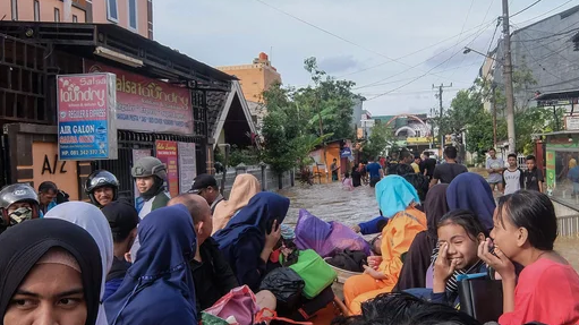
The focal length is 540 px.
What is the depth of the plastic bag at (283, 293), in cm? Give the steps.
Opposite edges: (270, 270), (299, 308)
Actual size ~ 27.6 cm
Size in pixels = sqrt((299 - 270)**2 + (308 - 270)**2) = 48 px
Depth = focal length * actual size / size in pixels = 540 * 27.6 / 48 = 310.5 cm
